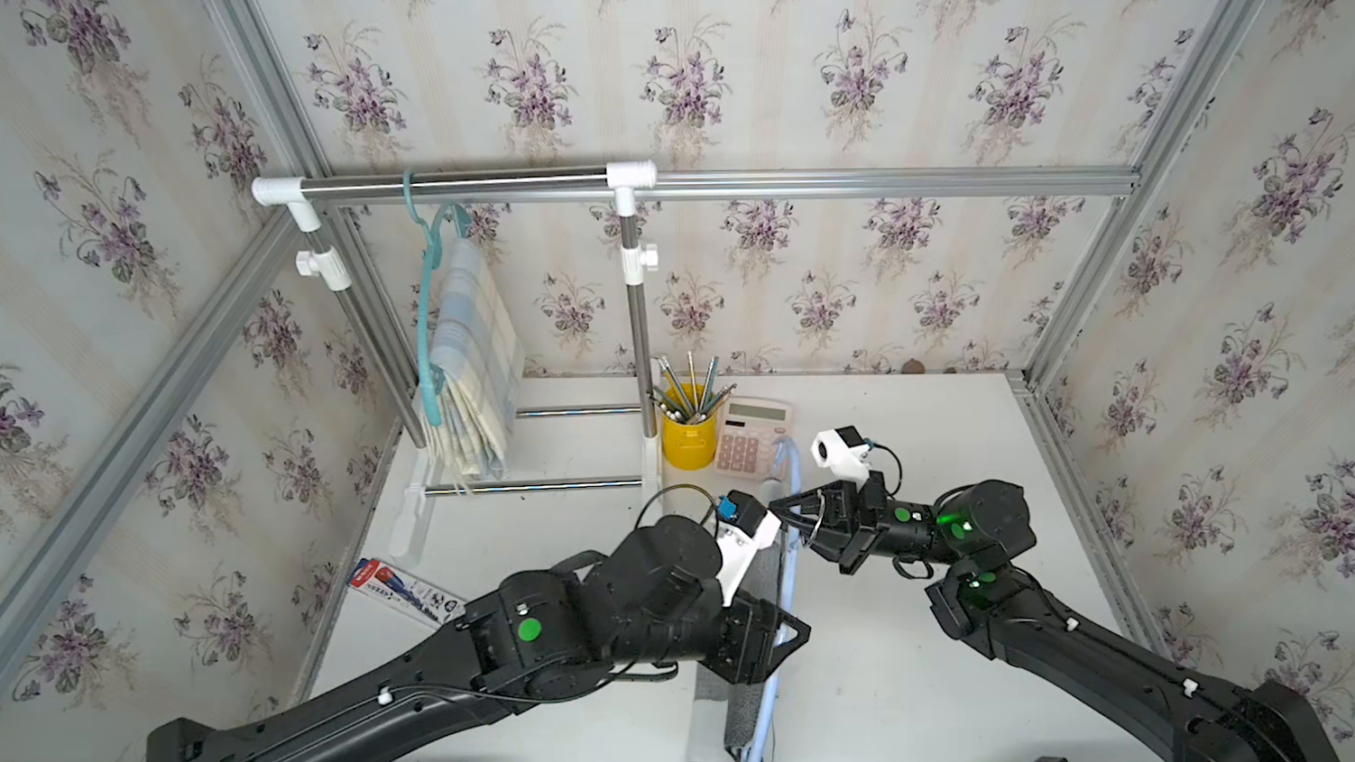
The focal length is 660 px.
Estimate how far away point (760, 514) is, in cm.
56.4
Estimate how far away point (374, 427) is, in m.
1.14
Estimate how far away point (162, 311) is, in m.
0.71
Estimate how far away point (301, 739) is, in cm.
40.0
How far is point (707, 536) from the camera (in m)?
0.48
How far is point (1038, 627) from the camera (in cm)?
56.1
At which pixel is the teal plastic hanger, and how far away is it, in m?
(435, 377), 0.775 m
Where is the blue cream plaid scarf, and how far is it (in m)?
(477, 368), 0.849 m
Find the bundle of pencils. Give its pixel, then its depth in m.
(690, 399), 1.070 m
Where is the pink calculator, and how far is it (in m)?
(748, 428), 1.125 m
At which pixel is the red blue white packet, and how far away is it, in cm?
(382, 582), 94.7 cm
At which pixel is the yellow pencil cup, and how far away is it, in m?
(685, 446), 1.035 m
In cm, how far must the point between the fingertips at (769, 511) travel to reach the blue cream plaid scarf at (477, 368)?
44.3
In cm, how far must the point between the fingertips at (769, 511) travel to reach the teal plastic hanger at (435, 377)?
42.8
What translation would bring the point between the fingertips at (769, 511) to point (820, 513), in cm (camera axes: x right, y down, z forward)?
5.4, 0.5, 3.1
